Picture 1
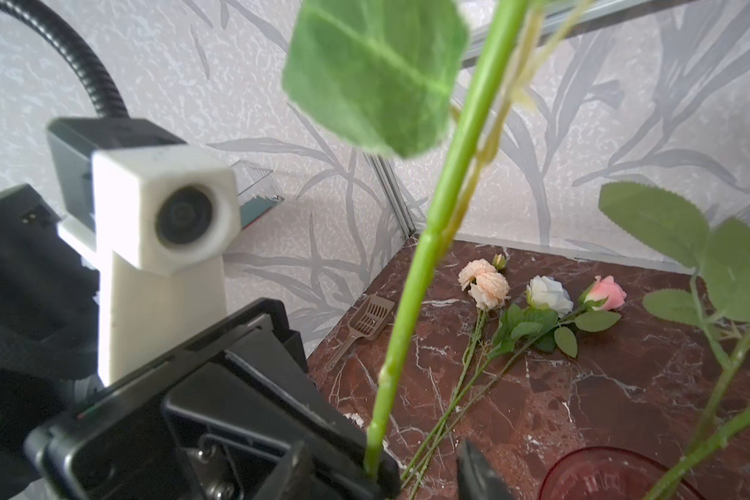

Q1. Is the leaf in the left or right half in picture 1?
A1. Right

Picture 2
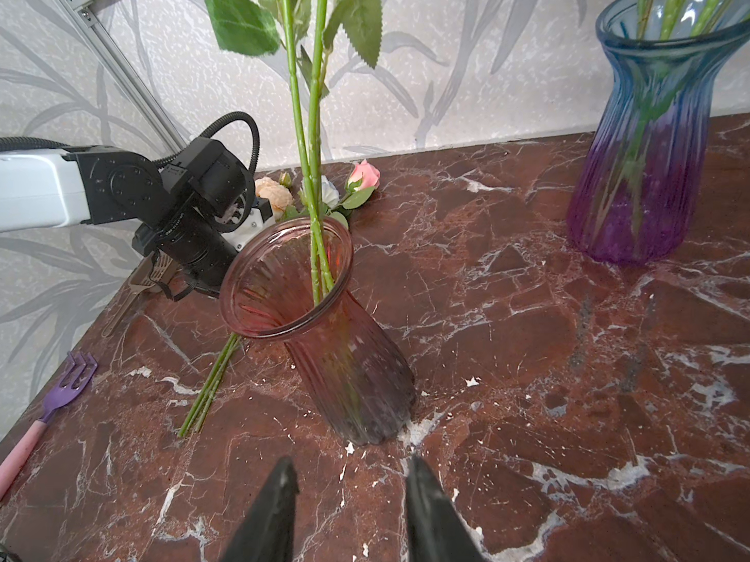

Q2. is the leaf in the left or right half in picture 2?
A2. Left

